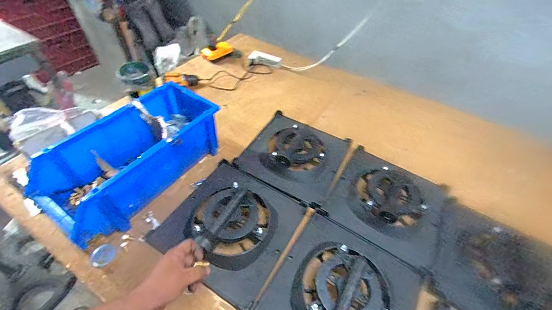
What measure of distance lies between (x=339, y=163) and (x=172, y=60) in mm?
1066

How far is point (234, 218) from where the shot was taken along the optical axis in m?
0.601

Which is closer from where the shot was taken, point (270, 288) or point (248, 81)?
point (270, 288)

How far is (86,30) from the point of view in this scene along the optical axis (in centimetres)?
182.8

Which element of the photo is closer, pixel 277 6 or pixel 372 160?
pixel 372 160

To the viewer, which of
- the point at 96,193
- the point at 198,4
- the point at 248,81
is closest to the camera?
the point at 96,193

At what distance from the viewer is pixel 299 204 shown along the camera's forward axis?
0.730m

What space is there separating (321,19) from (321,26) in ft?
0.101

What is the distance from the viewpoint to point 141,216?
0.668m

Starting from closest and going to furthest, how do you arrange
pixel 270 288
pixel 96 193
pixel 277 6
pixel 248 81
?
pixel 96 193 < pixel 270 288 < pixel 248 81 < pixel 277 6

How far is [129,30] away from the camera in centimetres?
144.1

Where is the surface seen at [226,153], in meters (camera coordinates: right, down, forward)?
(-0.163, -0.005, 0.840)

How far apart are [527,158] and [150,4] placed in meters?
1.841

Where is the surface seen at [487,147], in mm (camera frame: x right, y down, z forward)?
(773, -27, 926)

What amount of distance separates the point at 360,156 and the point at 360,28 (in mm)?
549

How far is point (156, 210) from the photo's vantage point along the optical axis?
697mm

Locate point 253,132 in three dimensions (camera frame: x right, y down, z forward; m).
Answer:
(-0.080, -0.080, 0.913)

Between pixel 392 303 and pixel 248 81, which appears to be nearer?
pixel 392 303

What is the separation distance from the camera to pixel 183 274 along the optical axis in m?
0.427

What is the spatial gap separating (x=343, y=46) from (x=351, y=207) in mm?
703

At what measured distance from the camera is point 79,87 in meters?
2.016

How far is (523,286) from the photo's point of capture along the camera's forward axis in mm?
547

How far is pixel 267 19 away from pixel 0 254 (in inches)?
71.31
